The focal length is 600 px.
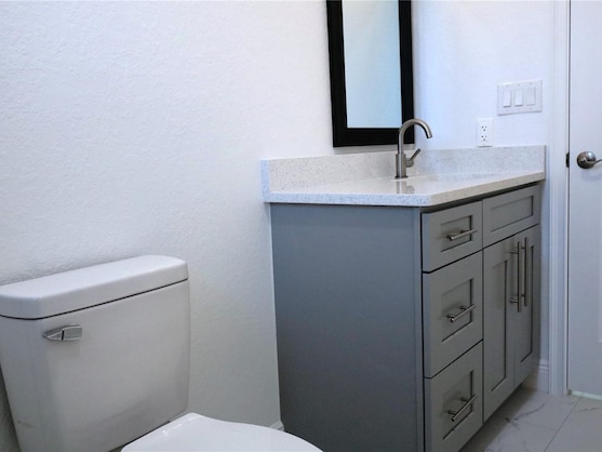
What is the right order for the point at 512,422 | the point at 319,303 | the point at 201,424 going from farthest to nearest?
the point at 512,422 → the point at 319,303 → the point at 201,424

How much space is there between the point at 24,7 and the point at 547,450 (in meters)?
1.87

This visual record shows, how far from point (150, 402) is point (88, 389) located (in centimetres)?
17

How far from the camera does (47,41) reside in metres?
1.20

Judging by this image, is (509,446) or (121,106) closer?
(121,106)

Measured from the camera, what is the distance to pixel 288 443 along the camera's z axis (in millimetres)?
1160

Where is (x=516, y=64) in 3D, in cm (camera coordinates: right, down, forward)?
(80, -60, 224)

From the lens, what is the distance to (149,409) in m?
1.24

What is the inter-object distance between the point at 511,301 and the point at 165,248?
47.1 inches

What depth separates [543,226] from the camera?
2267mm

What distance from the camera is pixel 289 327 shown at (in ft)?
5.91

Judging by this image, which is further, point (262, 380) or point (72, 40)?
point (262, 380)

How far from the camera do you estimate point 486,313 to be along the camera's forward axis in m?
1.84

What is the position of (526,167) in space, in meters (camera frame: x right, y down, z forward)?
(0.84, -0.22, 2.24)

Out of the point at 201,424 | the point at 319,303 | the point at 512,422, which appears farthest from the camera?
the point at 512,422

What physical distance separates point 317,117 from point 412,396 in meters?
0.94

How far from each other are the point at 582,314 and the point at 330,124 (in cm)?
116

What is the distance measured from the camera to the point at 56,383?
106 centimetres

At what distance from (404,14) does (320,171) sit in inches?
34.1

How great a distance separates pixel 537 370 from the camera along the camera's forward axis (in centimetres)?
233

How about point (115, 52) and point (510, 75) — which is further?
point (510, 75)

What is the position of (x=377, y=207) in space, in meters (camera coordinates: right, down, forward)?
(0.20, -0.05, 1.56)

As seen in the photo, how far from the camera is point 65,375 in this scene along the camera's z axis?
1075 millimetres
